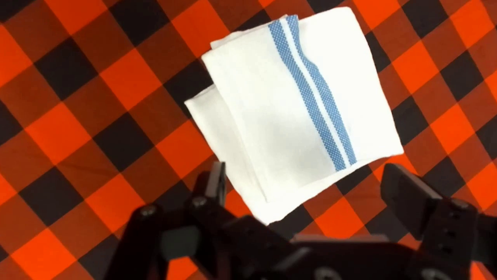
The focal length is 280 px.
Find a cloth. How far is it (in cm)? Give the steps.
Position in the image: (292, 115)
Edge pixels: (212, 149), (373, 62)
Size in pixels = √((373 − 212)² + (149 − 62)²) = 183 px
True size ≈ 16.4 cm
Distance from the camera = focal length × true size ÷ size in pixels = 280 × 16.4 ÷ 183 = 25.1 cm
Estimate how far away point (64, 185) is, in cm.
26.0
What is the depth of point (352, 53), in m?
0.25
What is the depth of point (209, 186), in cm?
13.0
